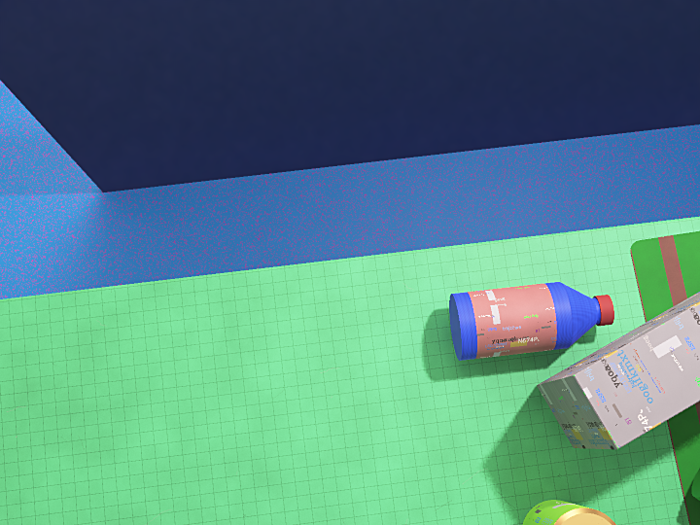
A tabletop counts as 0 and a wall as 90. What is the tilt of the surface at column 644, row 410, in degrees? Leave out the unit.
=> 0
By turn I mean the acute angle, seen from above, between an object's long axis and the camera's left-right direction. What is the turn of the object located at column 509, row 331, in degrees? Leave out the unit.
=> 7
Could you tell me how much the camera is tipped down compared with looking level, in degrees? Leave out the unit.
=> 79
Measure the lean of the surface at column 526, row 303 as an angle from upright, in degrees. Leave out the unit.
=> 69
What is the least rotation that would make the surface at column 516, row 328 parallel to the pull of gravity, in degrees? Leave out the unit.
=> 71
